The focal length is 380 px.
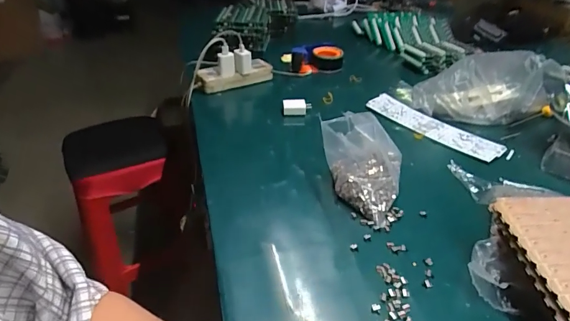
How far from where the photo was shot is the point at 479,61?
90.9 centimetres

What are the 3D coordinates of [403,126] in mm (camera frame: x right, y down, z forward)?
(255, -73, 809)

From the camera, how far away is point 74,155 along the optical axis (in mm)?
1364

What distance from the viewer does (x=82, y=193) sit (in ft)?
3.47

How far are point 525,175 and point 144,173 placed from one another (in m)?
0.96

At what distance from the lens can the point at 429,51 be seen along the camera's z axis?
3.586 ft

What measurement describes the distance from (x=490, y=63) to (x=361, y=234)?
65.2 cm

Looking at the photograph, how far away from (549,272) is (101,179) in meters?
1.02

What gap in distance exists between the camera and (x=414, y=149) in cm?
73.0

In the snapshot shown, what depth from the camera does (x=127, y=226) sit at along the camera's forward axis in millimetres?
1535

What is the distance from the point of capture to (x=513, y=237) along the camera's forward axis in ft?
1.37

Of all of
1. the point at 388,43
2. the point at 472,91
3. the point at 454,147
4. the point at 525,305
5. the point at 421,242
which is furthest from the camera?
the point at 388,43

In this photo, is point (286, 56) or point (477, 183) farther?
point (286, 56)

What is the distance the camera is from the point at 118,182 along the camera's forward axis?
107.5 centimetres

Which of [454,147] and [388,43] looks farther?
[388,43]

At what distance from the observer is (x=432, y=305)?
0.42m

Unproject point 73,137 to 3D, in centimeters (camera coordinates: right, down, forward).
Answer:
(-75.7, -8.1, 135.0)

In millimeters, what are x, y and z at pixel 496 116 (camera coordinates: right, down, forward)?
(459, -95, 817)

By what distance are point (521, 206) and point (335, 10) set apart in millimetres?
1567

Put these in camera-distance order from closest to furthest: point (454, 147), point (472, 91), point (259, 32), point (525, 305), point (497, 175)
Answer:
1. point (525, 305)
2. point (497, 175)
3. point (454, 147)
4. point (472, 91)
5. point (259, 32)

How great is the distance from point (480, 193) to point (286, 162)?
1.054 ft

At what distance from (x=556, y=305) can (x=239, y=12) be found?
1106 millimetres

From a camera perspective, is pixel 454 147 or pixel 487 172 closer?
pixel 487 172
